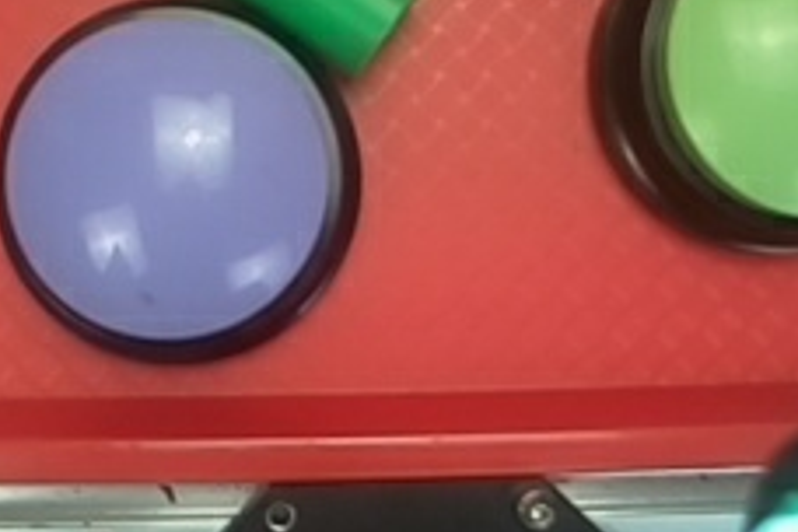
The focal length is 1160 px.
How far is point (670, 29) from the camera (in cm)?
26.1
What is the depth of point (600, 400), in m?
0.283
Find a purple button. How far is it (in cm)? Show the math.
Position in the image: (173, 180)
Opposite edges: (46, 308), (298, 56)
Size in pixels = sqrt((298 - 46)^2 + (308 - 56)^2) = 356 px
Physical size: about 7.9 cm
Distance from the camera = focal length * physical size / size in pixels = 1160 * 7.9 / 356 = 25.7 cm
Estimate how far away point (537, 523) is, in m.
0.266
